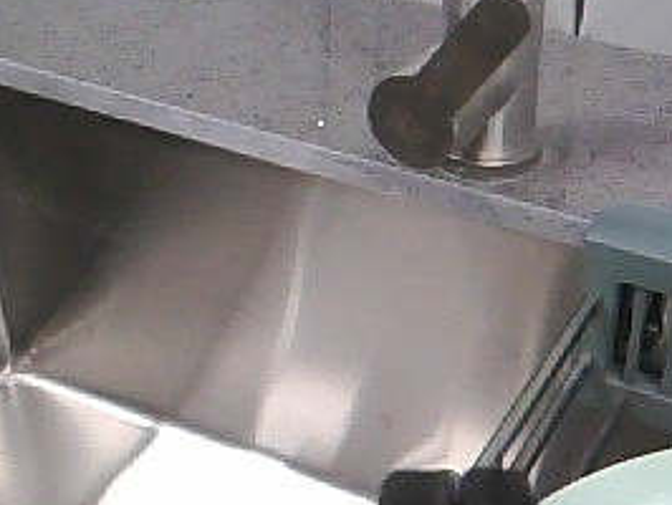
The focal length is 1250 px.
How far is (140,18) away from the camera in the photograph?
0.692 m

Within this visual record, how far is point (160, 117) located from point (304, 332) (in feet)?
0.413

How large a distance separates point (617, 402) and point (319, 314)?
160mm

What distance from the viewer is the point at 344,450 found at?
2.143 ft

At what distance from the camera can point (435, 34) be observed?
670mm

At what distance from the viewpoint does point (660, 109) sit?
59.8 cm

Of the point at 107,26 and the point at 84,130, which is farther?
the point at 107,26

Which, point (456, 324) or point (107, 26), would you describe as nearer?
point (456, 324)

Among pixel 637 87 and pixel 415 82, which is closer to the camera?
pixel 415 82

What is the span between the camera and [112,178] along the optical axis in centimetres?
64.5

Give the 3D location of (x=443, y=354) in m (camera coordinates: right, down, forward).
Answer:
(0.051, 0.049, 0.588)

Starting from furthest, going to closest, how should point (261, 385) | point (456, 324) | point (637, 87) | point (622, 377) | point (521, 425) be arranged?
point (261, 385) → point (637, 87) → point (456, 324) → point (622, 377) → point (521, 425)

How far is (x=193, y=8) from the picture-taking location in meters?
0.703

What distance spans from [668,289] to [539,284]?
0.065 m

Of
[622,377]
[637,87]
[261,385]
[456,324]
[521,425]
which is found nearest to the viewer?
[521,425]

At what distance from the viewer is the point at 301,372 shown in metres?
0.643

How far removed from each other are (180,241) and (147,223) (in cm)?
2.0

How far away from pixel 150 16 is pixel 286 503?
273mm

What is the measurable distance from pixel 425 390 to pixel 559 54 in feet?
0.626

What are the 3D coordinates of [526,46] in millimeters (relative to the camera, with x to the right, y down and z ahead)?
(80, -86, 518)

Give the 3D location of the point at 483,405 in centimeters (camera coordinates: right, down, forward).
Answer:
(7.0, 7.3, 59.1)

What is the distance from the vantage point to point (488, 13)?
455 mm

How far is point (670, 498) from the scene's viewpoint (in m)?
0.454
